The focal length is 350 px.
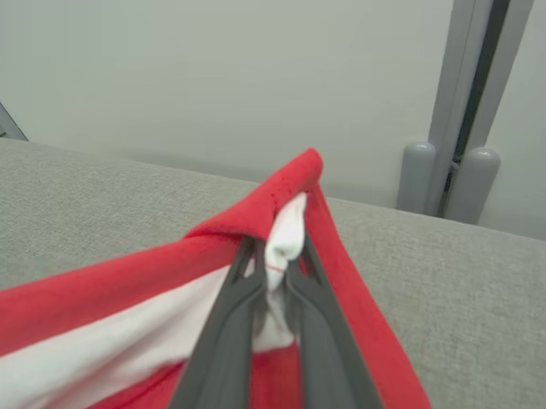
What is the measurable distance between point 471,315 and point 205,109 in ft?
1.552

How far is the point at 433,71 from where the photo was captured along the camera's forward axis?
0.368 meters

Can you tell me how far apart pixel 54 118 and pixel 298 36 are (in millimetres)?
574

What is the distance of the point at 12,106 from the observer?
2.331ft

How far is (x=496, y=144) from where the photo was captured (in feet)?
1.279

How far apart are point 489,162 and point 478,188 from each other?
35 millimetres

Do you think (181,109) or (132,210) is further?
(181,109)

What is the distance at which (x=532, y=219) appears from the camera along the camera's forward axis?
1.413ft

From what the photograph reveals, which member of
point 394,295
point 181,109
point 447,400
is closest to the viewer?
point 447,400

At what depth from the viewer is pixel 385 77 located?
0.392m

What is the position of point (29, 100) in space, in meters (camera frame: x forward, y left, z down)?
(0.684, 0.480, -0.205)

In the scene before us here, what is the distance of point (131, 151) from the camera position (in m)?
0.692

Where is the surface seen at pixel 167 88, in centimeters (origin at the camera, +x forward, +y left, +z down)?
(54.5, 16.5, -18.1)

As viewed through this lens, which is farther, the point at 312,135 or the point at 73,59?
the point at 73,59

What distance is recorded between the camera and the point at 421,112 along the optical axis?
401mm

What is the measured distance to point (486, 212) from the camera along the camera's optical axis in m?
0.453

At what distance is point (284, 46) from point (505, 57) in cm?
23.5

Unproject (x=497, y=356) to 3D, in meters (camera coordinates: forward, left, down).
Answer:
(0.146, -0.099, 0.067)

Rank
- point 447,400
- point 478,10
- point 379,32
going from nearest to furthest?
point 447,400, point 478,10, point 379,32

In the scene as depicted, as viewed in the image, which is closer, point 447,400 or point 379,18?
point 447,400

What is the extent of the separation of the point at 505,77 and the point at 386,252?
0.891 ft

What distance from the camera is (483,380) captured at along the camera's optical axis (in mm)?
138

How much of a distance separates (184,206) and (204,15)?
0.988 ft
